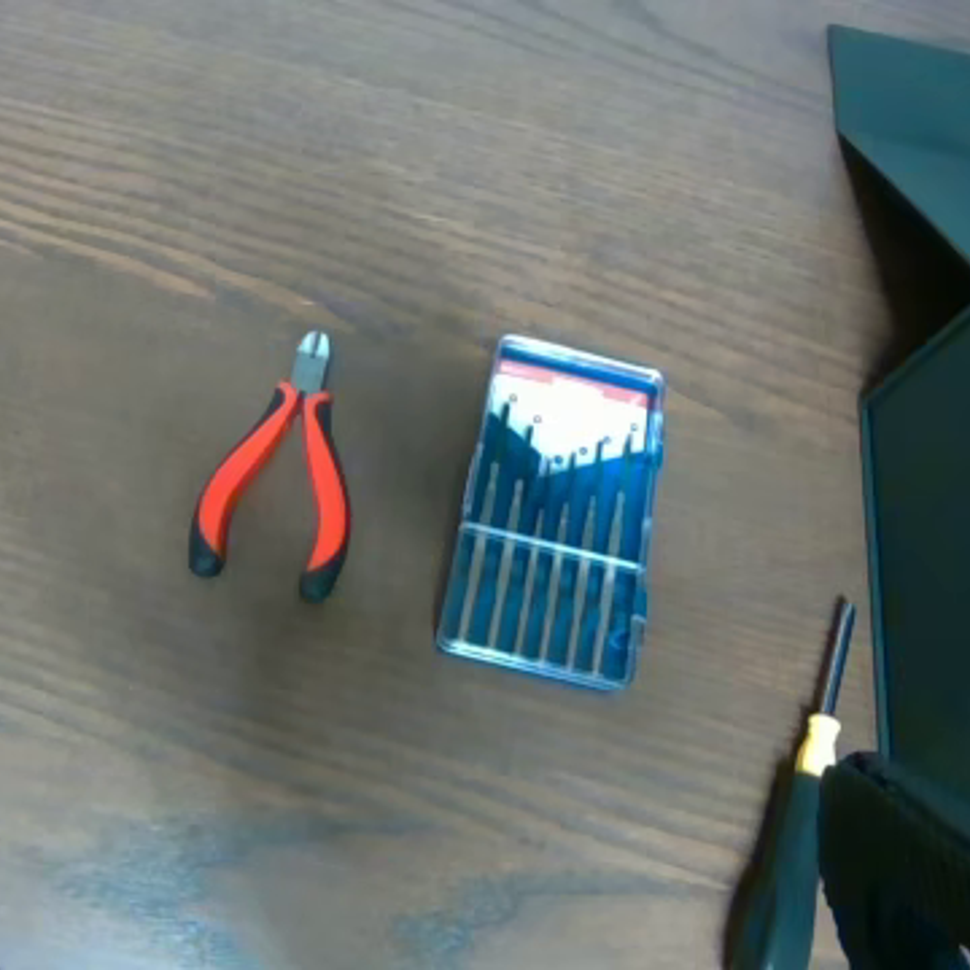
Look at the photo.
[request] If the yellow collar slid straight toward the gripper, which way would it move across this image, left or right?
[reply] left
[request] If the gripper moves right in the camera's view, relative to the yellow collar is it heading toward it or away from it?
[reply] toward it
